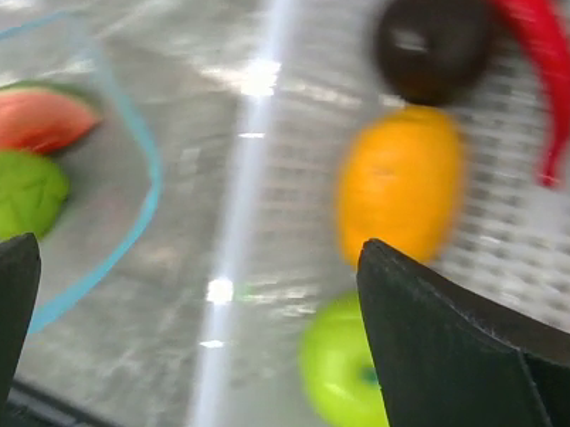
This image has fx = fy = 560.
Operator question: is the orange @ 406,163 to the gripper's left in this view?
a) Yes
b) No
b
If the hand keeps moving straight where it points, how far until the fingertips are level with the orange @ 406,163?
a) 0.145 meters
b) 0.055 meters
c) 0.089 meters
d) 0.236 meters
c
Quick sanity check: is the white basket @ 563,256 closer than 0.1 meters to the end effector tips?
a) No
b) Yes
a
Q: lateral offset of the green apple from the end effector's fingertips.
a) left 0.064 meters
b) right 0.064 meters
b
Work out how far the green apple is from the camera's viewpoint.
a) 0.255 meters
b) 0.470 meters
a
